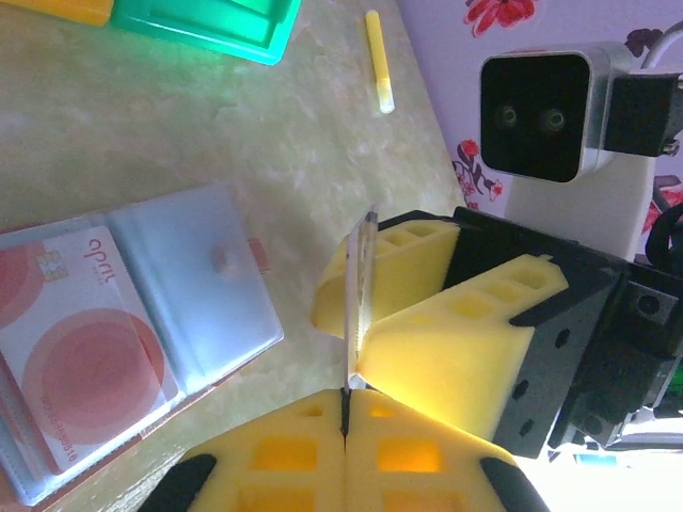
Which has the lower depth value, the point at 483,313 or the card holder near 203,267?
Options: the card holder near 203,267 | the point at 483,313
the point at 483,313
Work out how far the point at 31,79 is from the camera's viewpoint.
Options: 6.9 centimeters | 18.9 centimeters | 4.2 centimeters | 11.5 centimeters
18.9 centimeters
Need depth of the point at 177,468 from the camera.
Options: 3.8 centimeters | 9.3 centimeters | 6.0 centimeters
6.0 centimeters
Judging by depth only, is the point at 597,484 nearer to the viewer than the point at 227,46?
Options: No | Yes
No
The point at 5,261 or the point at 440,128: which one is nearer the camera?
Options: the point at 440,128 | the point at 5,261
the point at 5,261
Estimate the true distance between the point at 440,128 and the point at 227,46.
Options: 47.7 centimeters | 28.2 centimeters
47.7 centimeters
